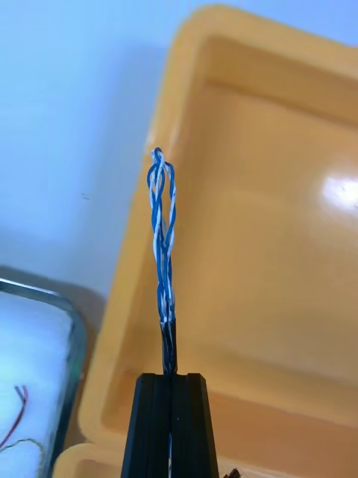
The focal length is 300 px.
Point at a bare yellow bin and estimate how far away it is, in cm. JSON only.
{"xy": [262, 146], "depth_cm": 23.5}
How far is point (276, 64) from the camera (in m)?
0.188
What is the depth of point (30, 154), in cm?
24.0
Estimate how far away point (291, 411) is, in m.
0.287
